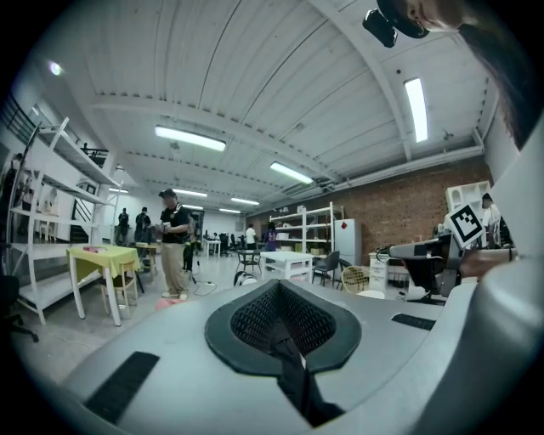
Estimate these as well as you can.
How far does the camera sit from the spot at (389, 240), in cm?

Looks like 250.7 cm.

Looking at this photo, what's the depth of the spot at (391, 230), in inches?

I'd estimate 98.7 in.

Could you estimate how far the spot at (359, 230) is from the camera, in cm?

It's roughly 294.1 cm from the lens.

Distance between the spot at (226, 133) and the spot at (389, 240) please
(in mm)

approx 4324 mm

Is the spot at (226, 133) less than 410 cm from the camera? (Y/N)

Y

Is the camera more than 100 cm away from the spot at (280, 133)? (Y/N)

Y

